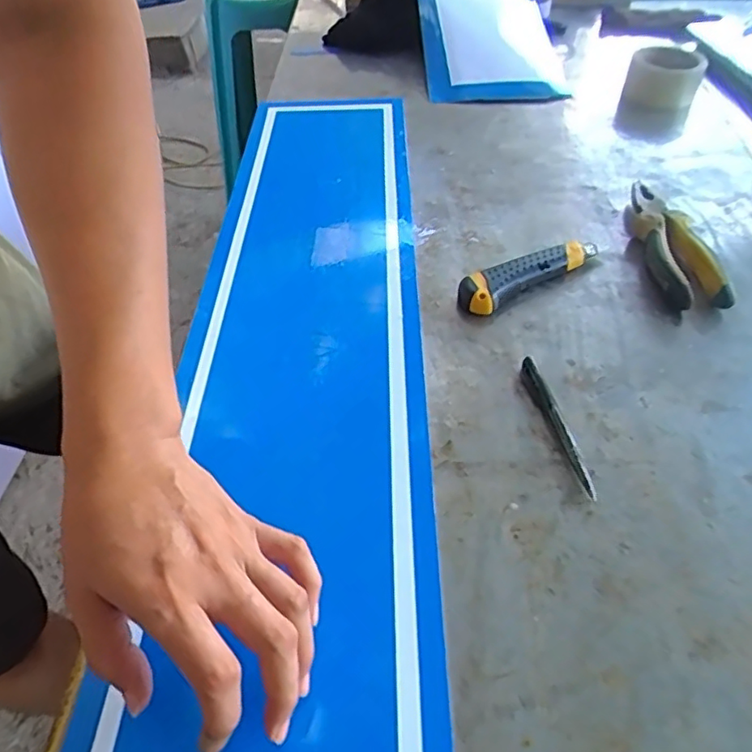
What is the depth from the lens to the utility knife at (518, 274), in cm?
54.8
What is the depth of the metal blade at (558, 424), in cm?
43.7
